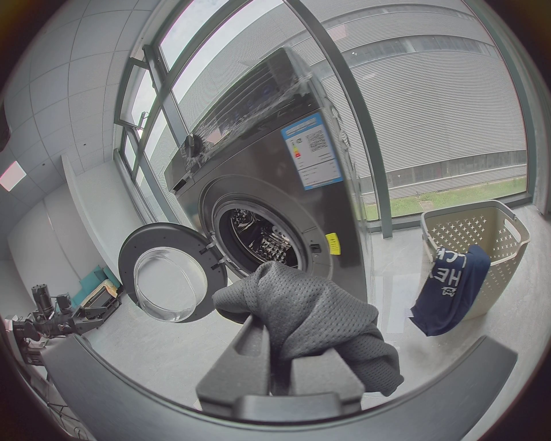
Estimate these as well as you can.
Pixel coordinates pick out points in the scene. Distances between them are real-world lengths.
Euclidean point (173, 129)–point (222, 228) - 57 in.
straight-line distance point (366, 129) to point (209, 274) - 38 in.
spatial distance point (179, 134) to point (396, 261) - 80 in.
more distant: point (179, 134) or point (209, 274) - Point (179, 134).
range to point (222, 228) - 19 in.
farther one between point (173, 129) and point (366, 129) - Point (173, 129).
